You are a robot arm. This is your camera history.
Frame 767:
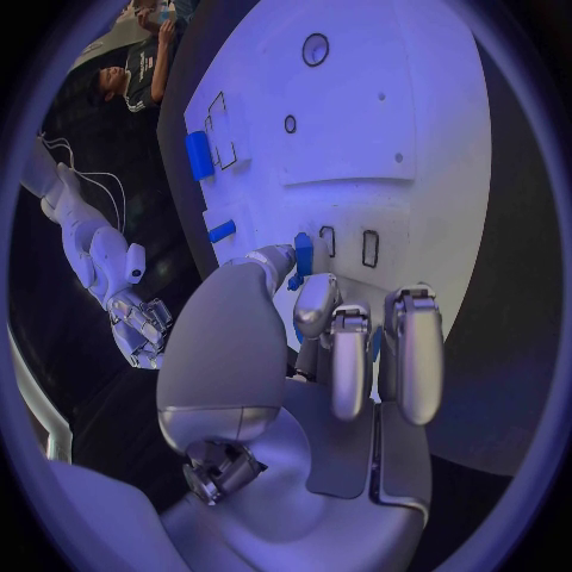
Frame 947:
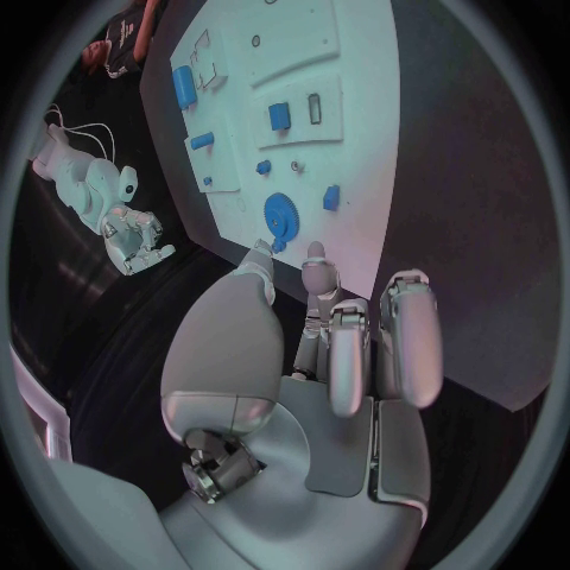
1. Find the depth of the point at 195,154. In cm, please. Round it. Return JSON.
{"result_cm": 26}
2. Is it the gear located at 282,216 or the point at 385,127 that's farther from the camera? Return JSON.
{"result": "gear located at 282,216"}
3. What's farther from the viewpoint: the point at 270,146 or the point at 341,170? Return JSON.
{"result": "point at 270,146"}
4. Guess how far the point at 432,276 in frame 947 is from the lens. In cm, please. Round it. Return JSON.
{"result_cm": 14}
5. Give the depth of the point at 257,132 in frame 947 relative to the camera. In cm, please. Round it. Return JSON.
{"result_cm": 17}
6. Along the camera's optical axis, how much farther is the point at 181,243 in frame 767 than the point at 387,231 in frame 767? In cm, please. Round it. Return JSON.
{"result_cm": 95}
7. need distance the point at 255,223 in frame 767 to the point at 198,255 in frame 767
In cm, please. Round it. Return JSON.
{"result_cm": 42}
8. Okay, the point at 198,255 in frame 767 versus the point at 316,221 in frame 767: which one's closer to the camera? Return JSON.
{"result": "point at 316,221 in frame 767"}
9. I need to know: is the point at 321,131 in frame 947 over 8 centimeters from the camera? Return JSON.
{"result": true}
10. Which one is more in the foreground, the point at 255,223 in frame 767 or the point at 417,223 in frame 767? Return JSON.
{"result": "point at 417,223 in frame 767"}
